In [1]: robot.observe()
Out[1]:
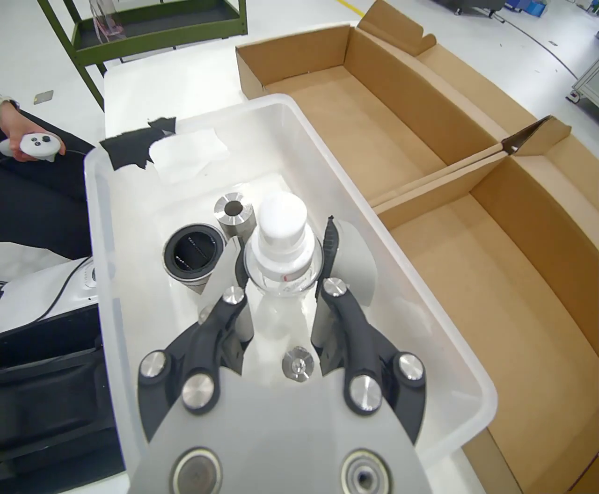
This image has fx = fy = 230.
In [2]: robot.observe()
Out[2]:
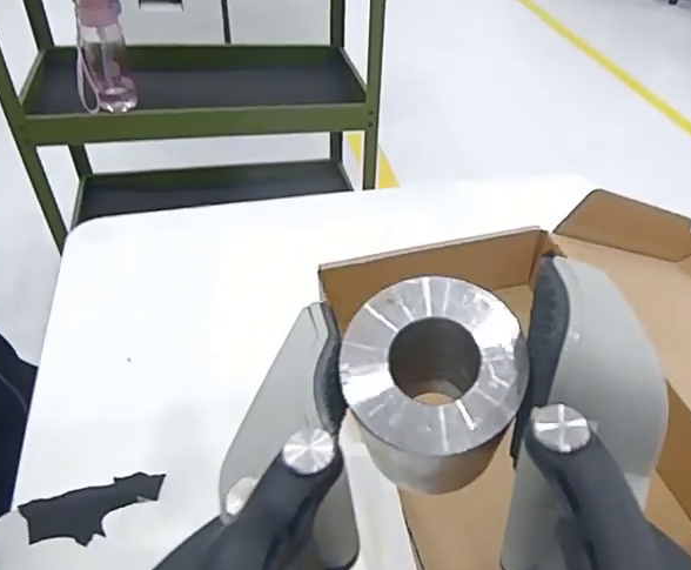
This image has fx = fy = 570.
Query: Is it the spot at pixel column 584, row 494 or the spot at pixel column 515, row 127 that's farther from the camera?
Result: spot at pixel column 515, row 127
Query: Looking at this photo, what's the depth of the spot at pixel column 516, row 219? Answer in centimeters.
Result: 61.7
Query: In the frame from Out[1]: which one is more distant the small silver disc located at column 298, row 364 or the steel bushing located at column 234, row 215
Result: steel bushing
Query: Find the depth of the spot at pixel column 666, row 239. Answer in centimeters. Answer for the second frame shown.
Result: 53.6
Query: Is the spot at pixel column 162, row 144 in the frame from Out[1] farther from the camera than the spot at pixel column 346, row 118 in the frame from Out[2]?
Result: No.
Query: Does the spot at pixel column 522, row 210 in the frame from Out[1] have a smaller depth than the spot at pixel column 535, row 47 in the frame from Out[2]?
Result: Yes.
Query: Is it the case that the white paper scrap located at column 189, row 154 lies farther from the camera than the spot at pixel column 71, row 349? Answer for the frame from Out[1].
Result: No.
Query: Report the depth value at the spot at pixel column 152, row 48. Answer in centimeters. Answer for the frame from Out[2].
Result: 134.8
